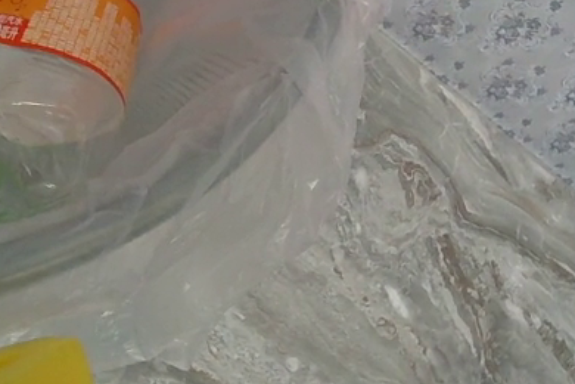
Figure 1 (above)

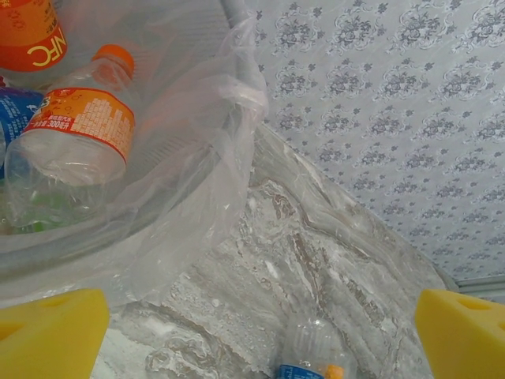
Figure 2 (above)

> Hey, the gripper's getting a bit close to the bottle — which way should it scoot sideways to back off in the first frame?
right
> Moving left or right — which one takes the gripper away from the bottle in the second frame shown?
right
